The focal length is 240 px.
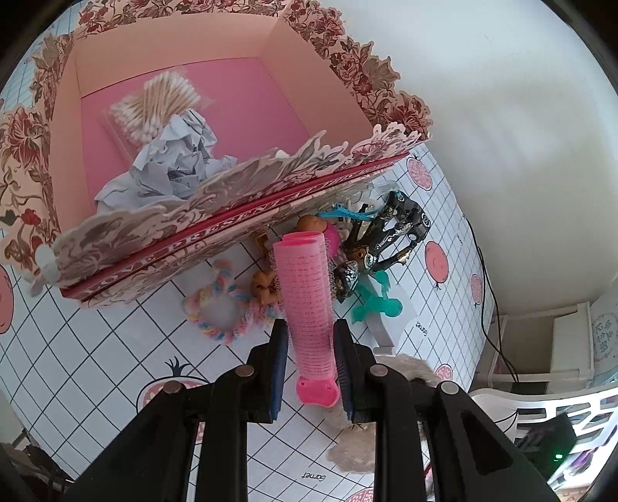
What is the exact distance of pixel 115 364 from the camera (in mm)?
111

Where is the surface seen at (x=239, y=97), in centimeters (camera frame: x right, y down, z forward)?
(-6.9, -16.9, 18.9)

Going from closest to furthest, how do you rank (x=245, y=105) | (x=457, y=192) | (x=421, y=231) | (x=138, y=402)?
(x=138, y=402) < (x=245, y=105) < (x=421, y=231) < (x=457, y=192)

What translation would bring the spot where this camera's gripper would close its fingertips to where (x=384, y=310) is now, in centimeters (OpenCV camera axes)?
(6.3, 0.2, 5.4)

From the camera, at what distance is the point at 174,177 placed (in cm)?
9.0

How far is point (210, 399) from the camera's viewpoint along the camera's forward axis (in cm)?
6.1

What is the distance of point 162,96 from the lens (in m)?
0.13

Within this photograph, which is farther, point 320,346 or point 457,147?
point 457,147

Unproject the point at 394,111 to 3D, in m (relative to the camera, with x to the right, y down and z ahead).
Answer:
(0.069, -0.121, 0.149)

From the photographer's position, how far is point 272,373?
7.9 cm

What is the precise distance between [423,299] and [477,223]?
340 millimetres

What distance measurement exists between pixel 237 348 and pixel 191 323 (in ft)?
0.12

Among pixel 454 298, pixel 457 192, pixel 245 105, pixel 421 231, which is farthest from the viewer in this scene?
pixel 457 192

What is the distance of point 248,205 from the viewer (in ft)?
0.29

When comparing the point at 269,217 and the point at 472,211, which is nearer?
the point at 269,217

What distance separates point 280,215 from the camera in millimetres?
135

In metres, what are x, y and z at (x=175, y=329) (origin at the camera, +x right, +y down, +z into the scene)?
(-0.091, 0.045, 0.140)

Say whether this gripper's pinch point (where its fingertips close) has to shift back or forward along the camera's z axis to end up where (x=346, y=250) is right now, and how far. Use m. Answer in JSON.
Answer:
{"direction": "forward", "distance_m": 0.061}

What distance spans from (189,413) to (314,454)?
0.17 meters

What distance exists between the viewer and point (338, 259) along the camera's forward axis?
7.37 inches

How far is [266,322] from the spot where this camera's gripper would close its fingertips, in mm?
54

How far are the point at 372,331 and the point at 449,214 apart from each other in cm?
29.0

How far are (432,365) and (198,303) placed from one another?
29.7cm

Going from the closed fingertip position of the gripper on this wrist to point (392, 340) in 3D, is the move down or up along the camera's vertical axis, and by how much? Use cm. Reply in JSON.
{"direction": "down", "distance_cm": 3.6}

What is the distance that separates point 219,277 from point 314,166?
110mm

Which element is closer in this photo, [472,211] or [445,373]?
[445,373]

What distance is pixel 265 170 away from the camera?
2.74 inches
